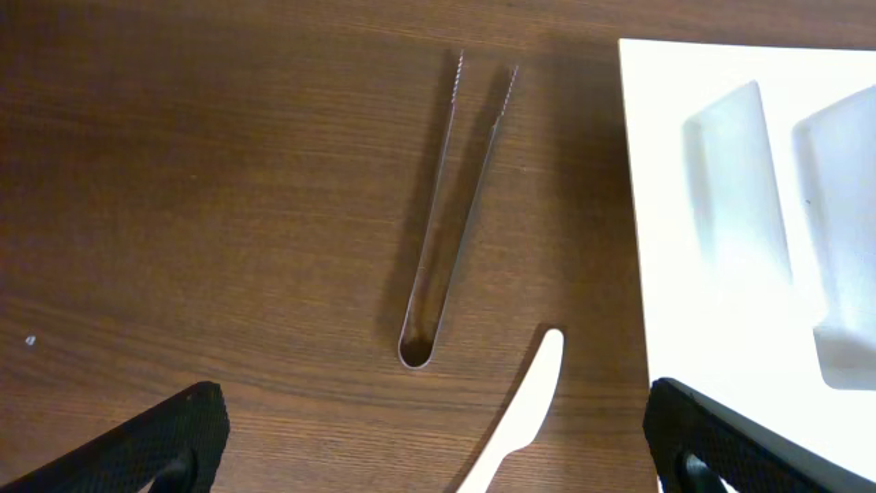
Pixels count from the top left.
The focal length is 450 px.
Relative to the gripper, the thin metal utensil at (x=418, y=337) is on the left.
In the end effector's own frame, reaching the pale plastic knife takes a move of 51 mm to the right, 144 mm down and 127 mm forward.
The gripper's remaining advance to be level with the thin metal utensil at (x=418, y=337) is 160 mm.
